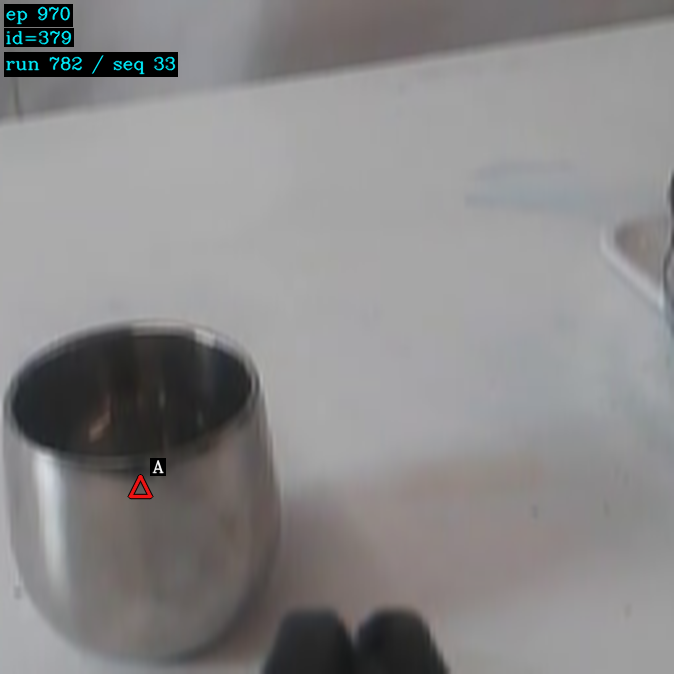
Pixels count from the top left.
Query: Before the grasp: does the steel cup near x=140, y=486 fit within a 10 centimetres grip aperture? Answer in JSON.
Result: {"result": true}
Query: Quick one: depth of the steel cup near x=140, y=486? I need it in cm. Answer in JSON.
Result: {"result_cm": 31.3}
